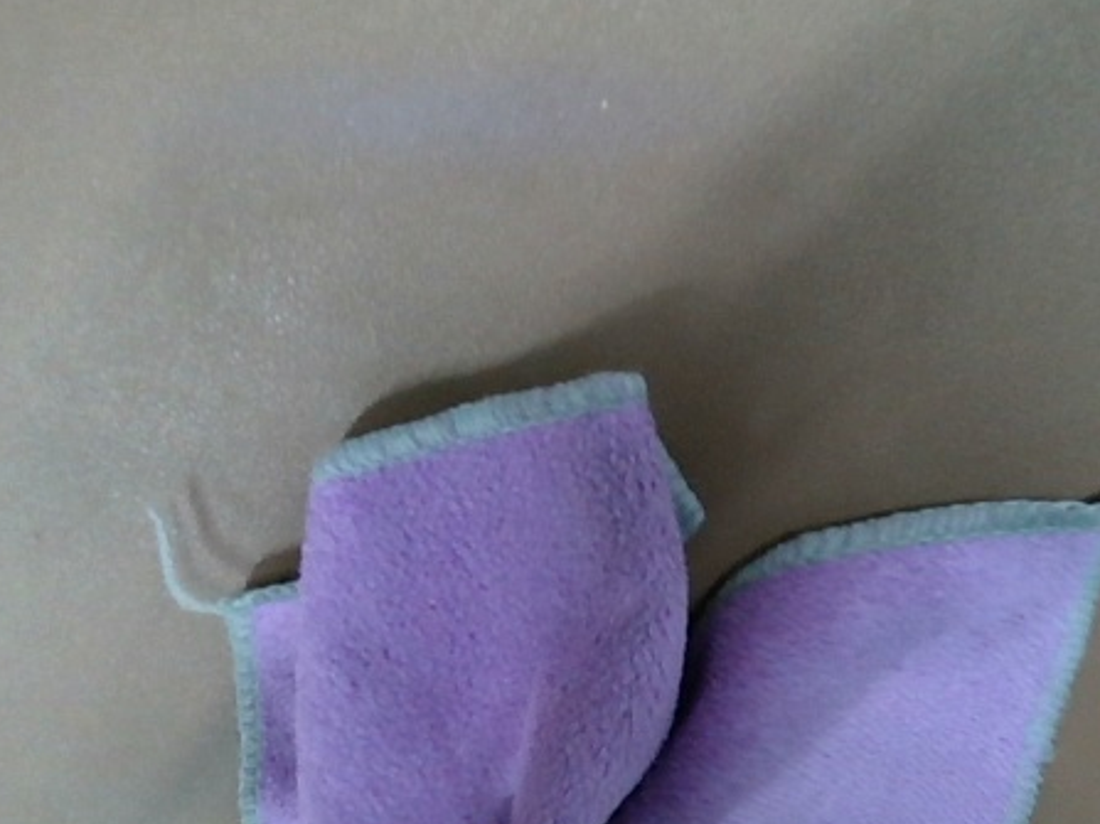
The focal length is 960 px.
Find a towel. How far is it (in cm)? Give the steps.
Location: (796, 768)
Endpoints: (219, 608), (1032, 797)
Size in the image = sqrt((1032 - 219)**2 + (797 - 608)**2) = 835 px
True size ~ 15.9 cm
Depth = focal length * true size / size in the image = 960 * 15.9 / 835 = 18.3 cm
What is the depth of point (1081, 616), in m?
0.17
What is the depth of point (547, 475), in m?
0.15
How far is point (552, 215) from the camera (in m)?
0.14
